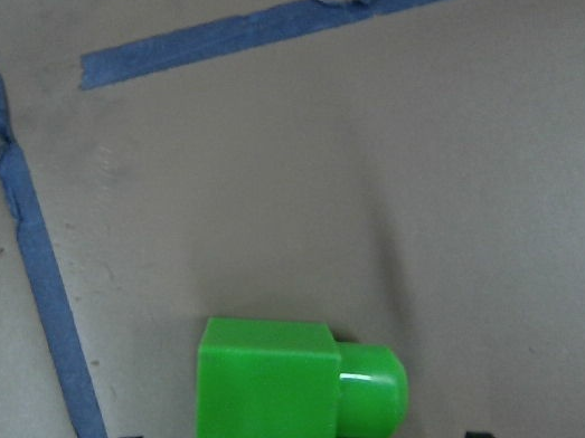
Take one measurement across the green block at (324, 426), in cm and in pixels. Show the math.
Real span ≈ 5.5 cm
Edge pixels: (197, 422), (395, 429)
Apparent span = √((395 − 197)² + (429 − 422)²) = 198 px
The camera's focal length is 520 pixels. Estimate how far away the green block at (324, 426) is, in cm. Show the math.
Distance from the camera = focal length × real span / apparent span = 520 × 5.5 / 198 = 14.4 cm
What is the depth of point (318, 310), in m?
0.165
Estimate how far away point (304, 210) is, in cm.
16.1
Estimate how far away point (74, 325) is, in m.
0.166
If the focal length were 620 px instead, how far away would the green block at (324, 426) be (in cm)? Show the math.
Distance from the camera = focal length × real span / apparent span = 620 × 5.5 / 198 = 17.2 cm
